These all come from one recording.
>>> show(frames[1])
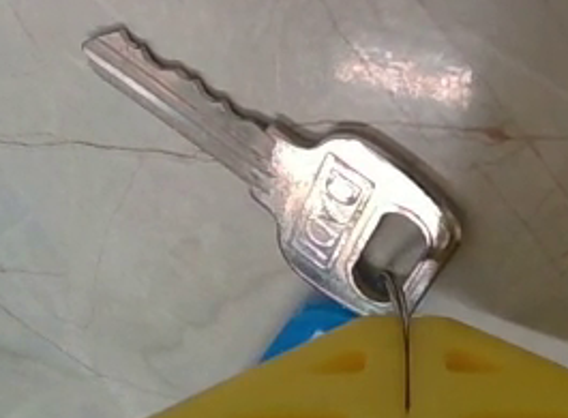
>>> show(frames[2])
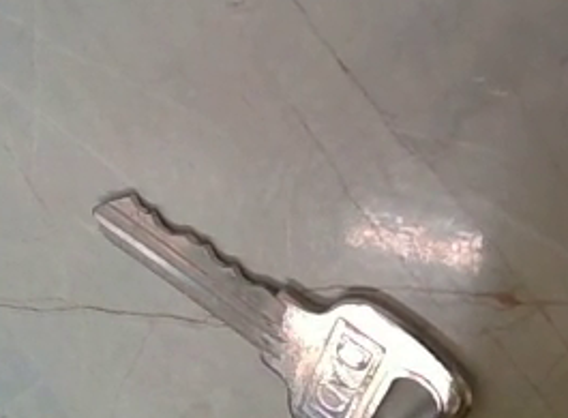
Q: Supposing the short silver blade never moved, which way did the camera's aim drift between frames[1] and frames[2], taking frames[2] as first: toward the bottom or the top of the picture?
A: The bottom.
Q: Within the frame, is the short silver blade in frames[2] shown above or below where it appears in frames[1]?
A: Below.
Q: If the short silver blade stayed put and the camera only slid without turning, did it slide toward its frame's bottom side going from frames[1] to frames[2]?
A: No.
